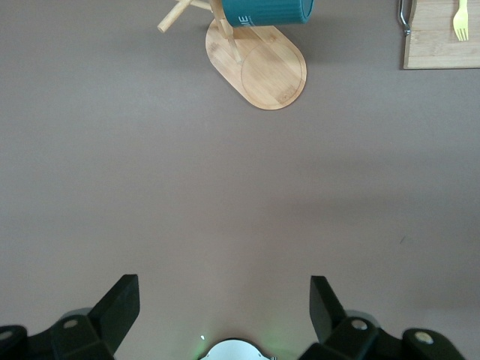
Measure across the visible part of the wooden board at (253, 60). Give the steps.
True span ≈ 13.5 cm
Opposite edges: (231, 84), (280, 32)
Apparent span = √((280 − 231)² + (84 − 32)²) = 71 px
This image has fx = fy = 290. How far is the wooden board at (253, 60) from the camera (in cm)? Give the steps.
Distance = focal length × true span ÷ apparent span = 290 × 13.5 ÷ 71 = 55.1 cm
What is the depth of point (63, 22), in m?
0.57
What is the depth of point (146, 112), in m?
0.60
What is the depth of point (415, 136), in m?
0.60
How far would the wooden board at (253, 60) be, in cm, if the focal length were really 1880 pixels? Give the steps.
Distance = focal length × true span ÷ apparent span = 1880 × 13.5 ÷ 71 = 357.5 cm
